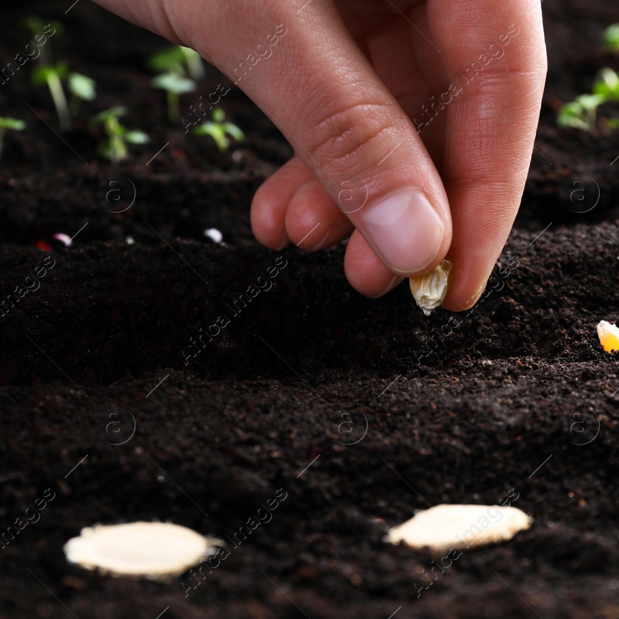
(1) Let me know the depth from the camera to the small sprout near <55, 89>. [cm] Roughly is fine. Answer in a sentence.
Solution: The camera is separated from the small sprout near <55, 89> by 28 centimetres.
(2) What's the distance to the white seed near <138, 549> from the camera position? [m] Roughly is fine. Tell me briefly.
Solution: The depth of the white seed near <138, 549> is 0.15 metres.
